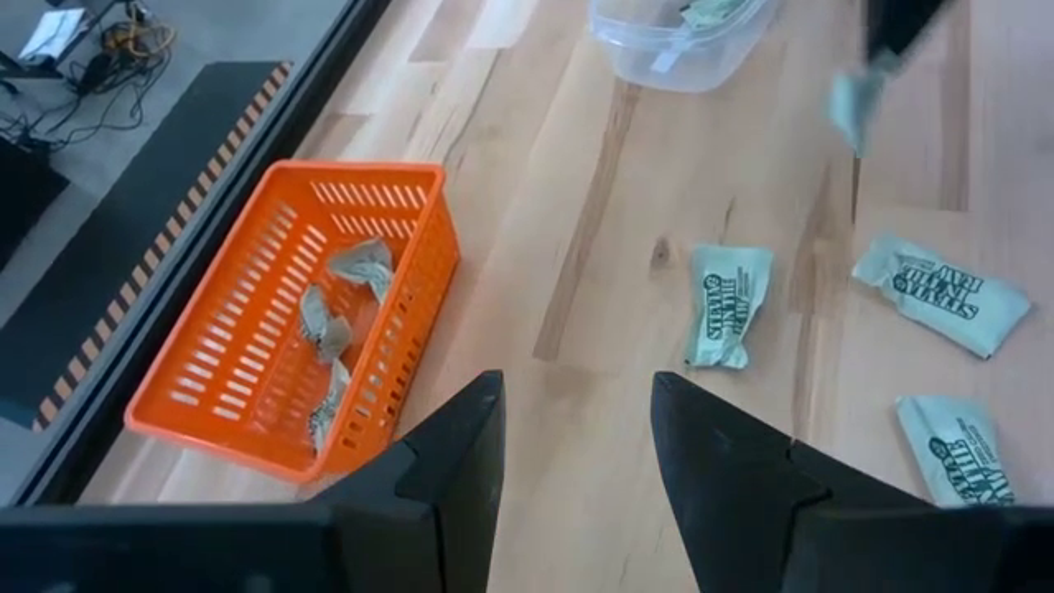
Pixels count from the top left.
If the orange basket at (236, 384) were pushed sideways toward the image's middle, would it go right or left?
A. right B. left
A
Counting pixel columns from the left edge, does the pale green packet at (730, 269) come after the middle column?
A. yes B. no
A
